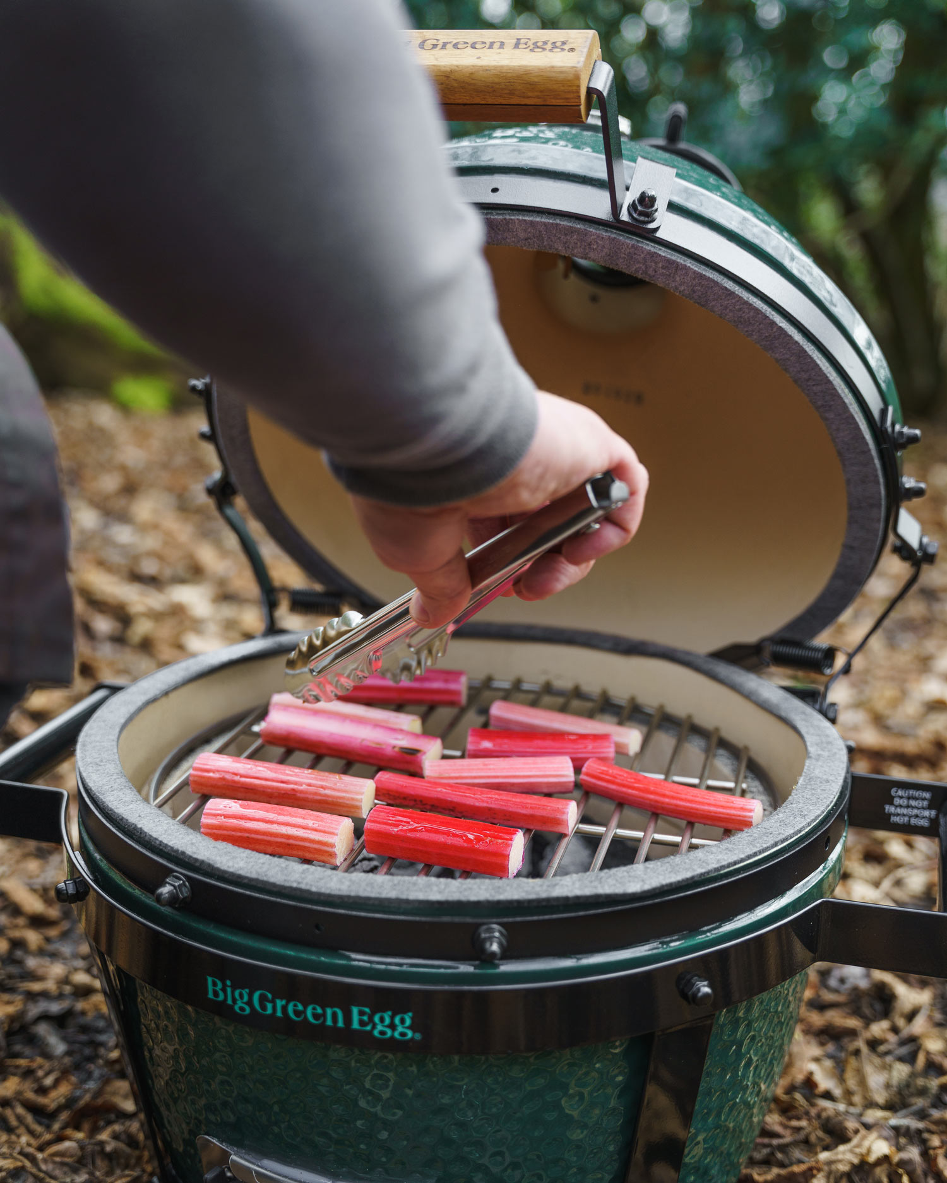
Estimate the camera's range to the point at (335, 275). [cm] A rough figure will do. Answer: Estimated at 39cm.
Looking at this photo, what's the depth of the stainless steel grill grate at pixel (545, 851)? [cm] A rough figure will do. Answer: 69cm or so.
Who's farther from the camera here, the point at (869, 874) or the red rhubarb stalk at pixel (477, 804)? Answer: It's the point at (869, 874).
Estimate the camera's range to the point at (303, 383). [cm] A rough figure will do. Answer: Maybe 40cm.
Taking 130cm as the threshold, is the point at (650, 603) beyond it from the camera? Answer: no
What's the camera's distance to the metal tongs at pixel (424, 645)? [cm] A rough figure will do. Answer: 56cm from the camera.
